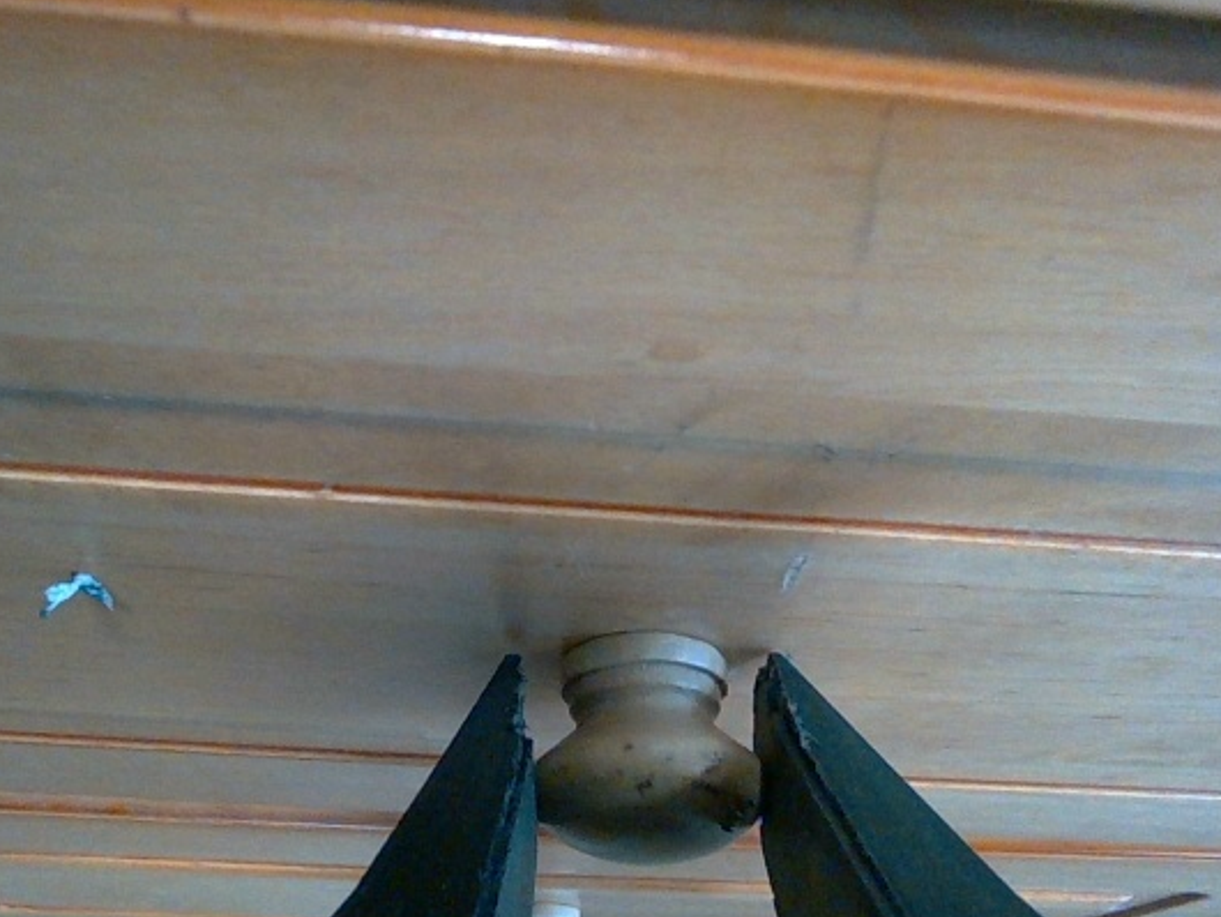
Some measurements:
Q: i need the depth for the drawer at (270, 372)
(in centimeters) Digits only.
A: 6.3
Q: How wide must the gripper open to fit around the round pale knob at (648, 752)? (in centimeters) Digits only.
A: 1.8
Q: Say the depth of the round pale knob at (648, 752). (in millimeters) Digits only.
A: 85
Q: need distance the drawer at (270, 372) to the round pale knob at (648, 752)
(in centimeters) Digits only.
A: 4.9
